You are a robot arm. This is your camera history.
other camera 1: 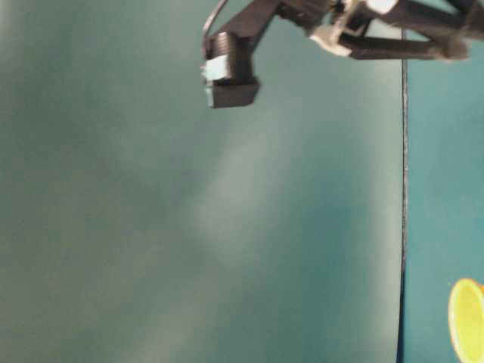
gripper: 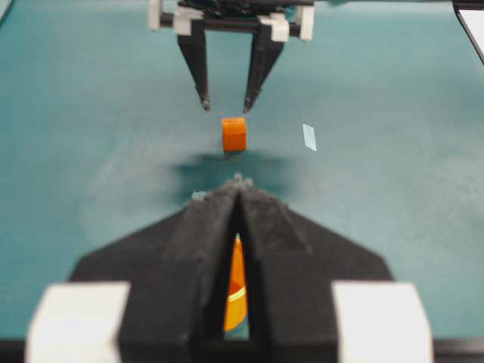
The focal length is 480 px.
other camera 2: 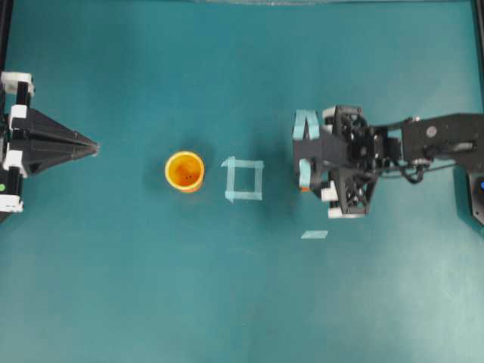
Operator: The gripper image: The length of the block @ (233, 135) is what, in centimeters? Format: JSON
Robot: {"answer_cm": 3.6}
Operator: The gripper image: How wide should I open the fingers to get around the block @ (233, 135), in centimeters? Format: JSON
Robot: {"answer_cm": 2.5}
